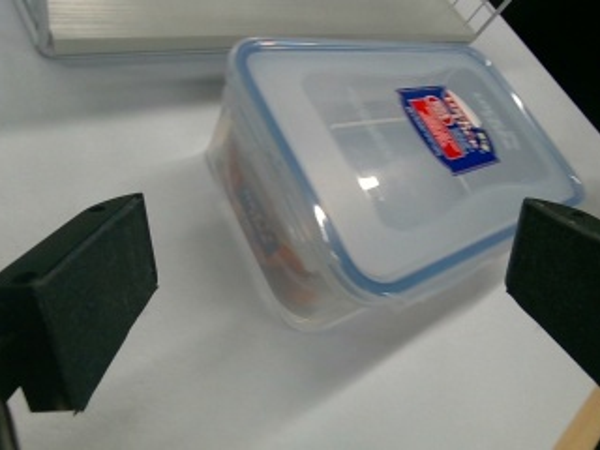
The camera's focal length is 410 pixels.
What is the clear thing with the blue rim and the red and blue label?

It is a plastic food storage container with a lid.

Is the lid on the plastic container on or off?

It is on

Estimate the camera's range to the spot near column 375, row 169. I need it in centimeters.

17

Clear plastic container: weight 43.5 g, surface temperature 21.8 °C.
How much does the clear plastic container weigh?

The clear plastic container weighs 43.5 g.

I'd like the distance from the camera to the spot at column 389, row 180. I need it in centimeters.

17

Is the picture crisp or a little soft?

A little soft and grainy

